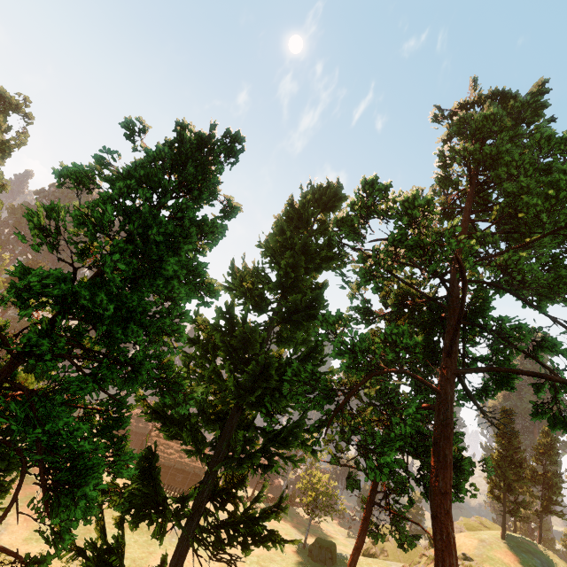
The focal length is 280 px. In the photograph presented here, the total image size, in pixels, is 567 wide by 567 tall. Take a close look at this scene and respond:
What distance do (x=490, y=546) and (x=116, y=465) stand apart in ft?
161

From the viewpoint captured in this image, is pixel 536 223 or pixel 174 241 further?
pixel 536 223

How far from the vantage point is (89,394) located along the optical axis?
7.41m

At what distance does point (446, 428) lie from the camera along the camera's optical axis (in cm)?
1198

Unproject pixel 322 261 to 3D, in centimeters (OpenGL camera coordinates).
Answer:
(244, 137, -1794)

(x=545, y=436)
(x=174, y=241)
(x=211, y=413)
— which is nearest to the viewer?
(x=174, y=241)

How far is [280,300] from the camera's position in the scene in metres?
18.1

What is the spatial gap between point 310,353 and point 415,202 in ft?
29.4

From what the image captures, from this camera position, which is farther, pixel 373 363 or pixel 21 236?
pixel 373 363

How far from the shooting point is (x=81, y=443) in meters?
5.66

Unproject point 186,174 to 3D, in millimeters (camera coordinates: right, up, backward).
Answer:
(-3149, 3523, -9203)

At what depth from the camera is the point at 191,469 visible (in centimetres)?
5503

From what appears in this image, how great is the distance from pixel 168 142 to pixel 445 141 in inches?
816

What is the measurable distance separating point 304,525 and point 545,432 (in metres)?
45.1

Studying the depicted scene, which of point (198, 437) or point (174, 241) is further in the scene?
point (198, 437)

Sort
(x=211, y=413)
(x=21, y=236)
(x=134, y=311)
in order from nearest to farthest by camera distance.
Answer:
(x=21, y=236) → (x=134, y=311) → (x=211, y=413)

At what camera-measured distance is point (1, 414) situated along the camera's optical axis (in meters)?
5.51

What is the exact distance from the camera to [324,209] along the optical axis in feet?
68.2

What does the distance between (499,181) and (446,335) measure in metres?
9.52

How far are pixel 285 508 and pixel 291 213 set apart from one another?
1772cm

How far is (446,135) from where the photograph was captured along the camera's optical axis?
24.5m

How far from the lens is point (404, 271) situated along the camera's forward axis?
69.2 ft

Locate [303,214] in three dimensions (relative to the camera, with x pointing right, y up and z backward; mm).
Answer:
(1355, 4666, -19266)
